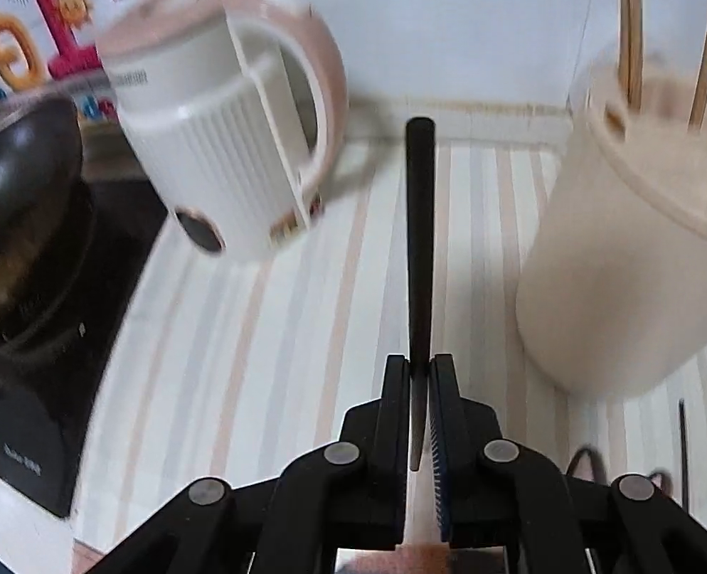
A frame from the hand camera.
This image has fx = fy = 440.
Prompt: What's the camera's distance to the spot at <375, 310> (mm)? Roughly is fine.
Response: 379

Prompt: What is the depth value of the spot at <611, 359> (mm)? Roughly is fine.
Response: 244

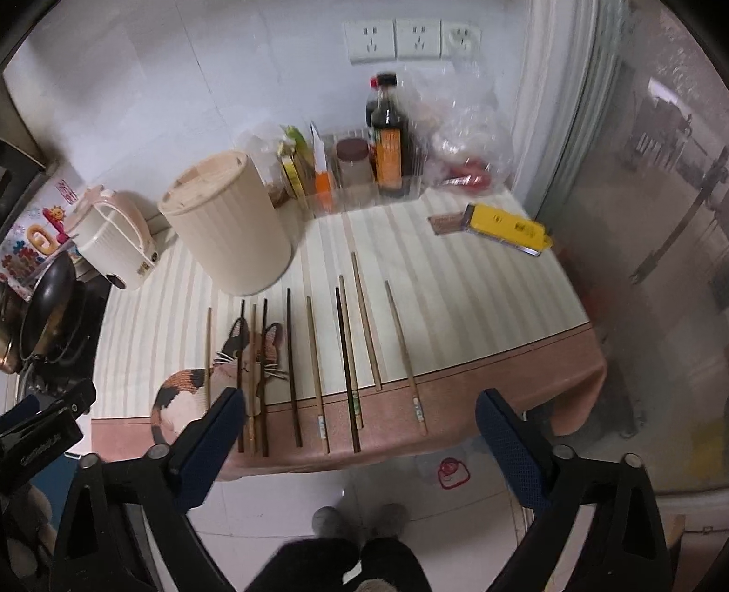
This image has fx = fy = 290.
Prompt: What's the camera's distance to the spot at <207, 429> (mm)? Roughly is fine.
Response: 79

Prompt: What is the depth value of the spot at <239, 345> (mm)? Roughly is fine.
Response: 435

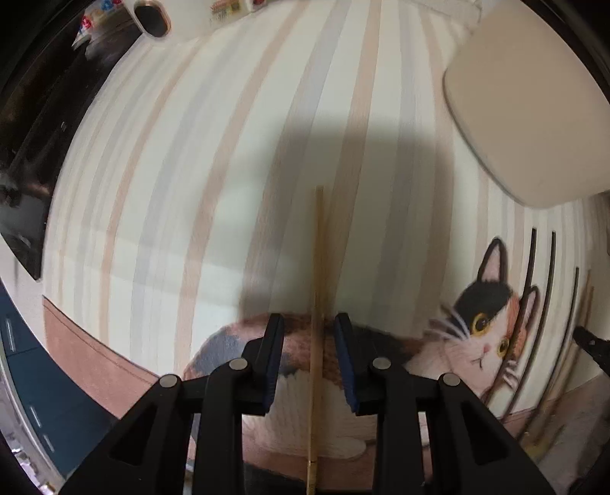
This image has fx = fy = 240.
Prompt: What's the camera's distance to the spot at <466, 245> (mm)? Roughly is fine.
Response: 134

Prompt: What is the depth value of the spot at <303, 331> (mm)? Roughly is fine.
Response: 131

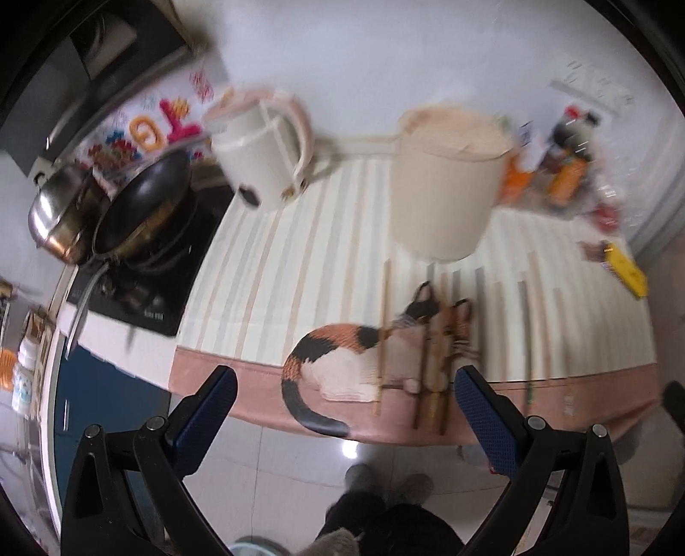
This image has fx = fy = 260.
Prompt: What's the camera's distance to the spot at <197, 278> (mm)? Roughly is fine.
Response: 473

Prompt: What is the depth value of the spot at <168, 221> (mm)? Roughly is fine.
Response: 410

